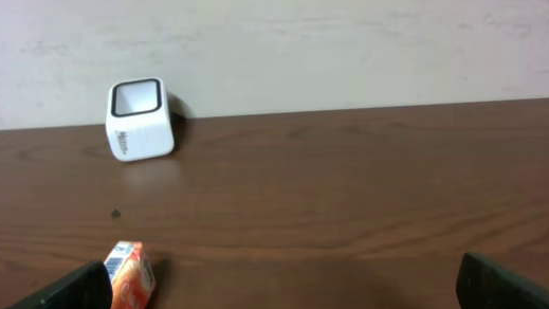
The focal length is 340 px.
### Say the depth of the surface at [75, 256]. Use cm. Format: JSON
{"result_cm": 33.9}

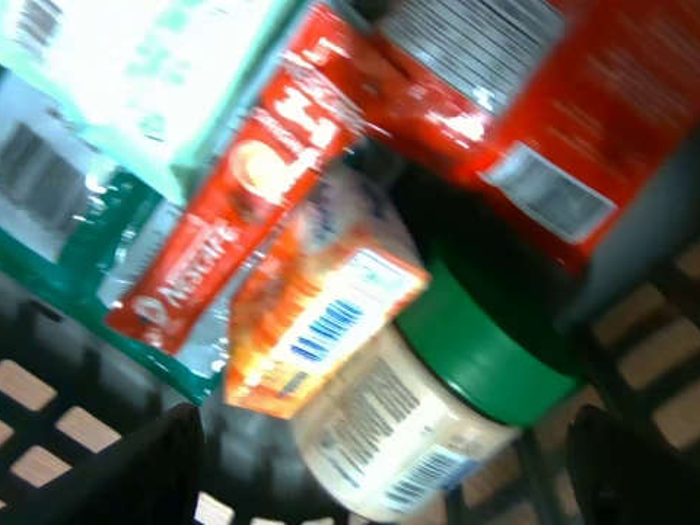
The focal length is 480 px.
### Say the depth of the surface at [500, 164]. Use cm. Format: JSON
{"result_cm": 14.4}

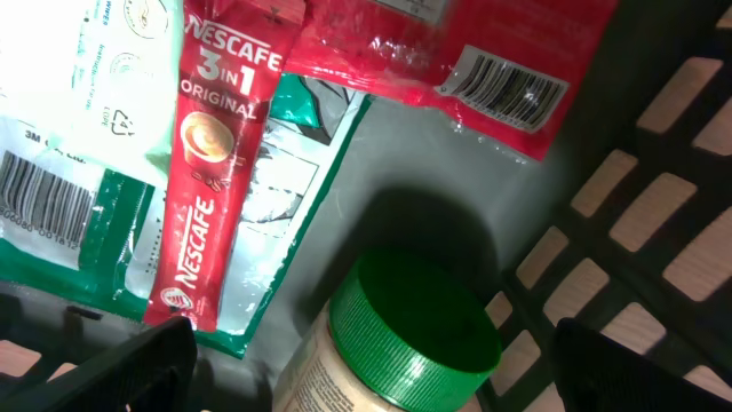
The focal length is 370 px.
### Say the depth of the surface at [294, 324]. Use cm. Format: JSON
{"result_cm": 20.5}

